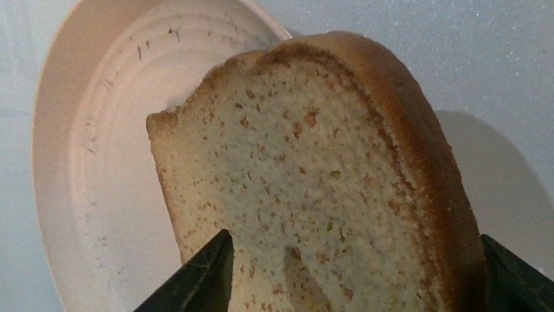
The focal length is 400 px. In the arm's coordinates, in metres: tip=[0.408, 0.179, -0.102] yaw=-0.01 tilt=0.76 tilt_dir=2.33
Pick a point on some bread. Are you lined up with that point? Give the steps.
Bread: pixel (318, 213)
Where the gripper would land if it went straight down: (348, 246)
Offset right in the picture ~ -0.007 m
Offset up in the picture ~ 0.008 m
Picture right, in the arm's axes = (cos(yaw), sin(yaw)) = (cos(-0.01), sin(-0.01)) = (1.000, -0.010)
Picture up, in the arm's axes = (-sin(yaw), cos(yaw)) = (0.010, 1.000)
Move = offset right * picture right + offset up * picture up = -0.007 * (1.000, -0.010) + 0.008 * (0.010, 1.000) = (-0.007, 0.008) m
Goal = tip + move = (0.408, 0.179) + (-0.007, 0.008) = (0.401, 0.187) m
Distance to move = sqrt((-0.007)**2 + 0.008**2) = 0.011 m
Lined up (within 0.02 m)? 0.011 < 0.02, so yes
